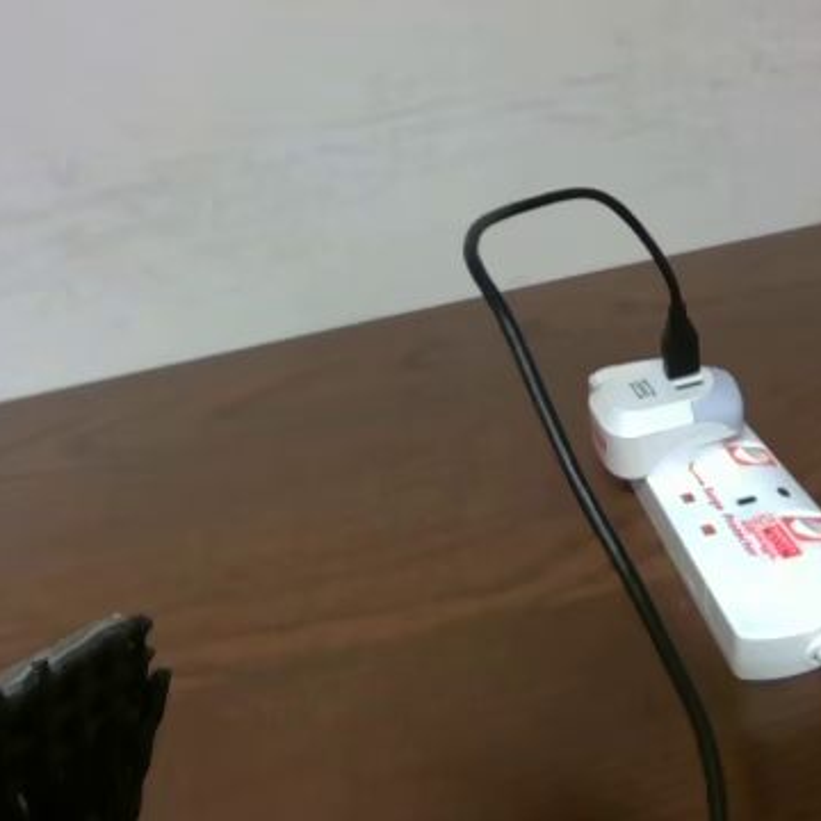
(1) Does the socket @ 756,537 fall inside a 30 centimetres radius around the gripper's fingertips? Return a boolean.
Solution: true
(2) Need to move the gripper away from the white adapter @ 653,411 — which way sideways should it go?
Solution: left
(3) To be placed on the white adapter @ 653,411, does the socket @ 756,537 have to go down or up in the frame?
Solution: up
